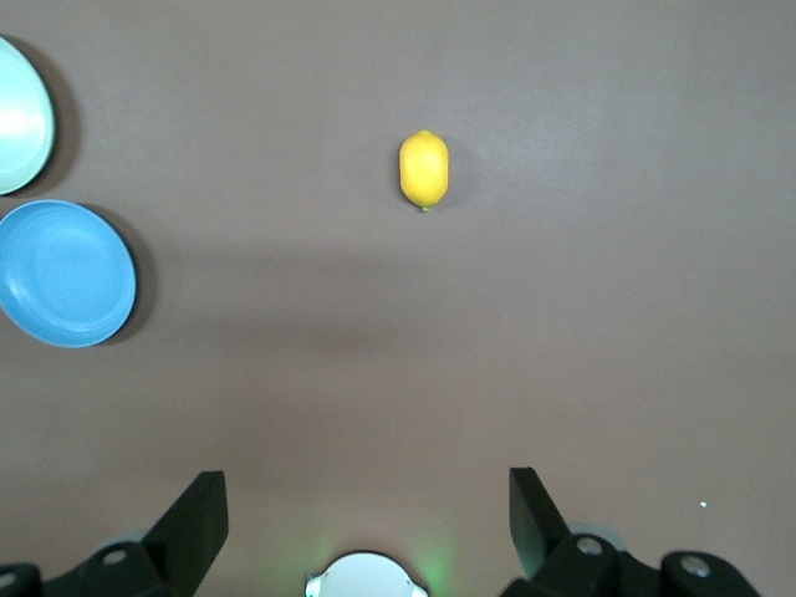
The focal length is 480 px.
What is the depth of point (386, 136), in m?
0.600
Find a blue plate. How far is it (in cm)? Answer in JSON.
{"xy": [62, 273], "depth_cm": 64.7}
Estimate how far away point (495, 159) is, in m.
0.599
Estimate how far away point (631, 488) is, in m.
0.684
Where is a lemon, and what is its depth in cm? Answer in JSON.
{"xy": [424, 168], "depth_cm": 54.8}
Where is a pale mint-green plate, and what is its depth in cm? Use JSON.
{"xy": [20, 112], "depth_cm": 60.1}
